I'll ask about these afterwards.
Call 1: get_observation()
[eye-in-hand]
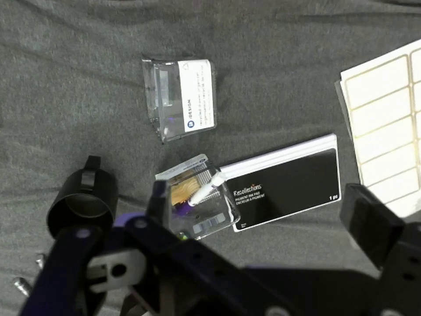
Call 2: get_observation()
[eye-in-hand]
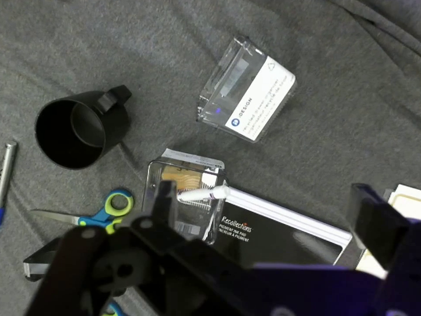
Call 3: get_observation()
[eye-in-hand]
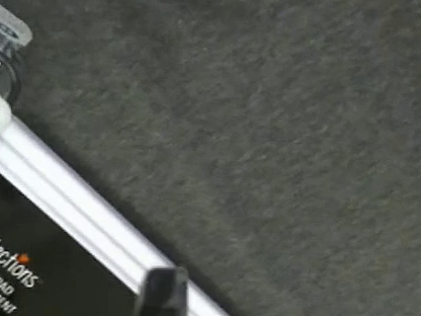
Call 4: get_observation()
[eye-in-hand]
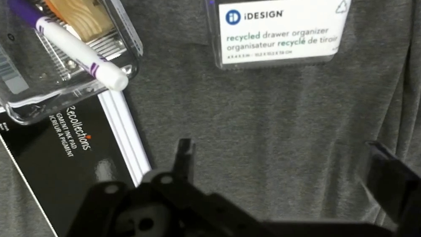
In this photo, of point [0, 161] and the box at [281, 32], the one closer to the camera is the box at [281, 32].
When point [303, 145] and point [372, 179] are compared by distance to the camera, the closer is point [372, 179].
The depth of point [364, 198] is 326 mm.
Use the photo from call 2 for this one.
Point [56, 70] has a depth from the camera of 460 mm.
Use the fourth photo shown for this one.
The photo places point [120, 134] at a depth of 313 mm.
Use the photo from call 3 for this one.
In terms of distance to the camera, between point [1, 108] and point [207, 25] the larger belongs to point [207, 25].
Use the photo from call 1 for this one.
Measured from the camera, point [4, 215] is 505 mm away.
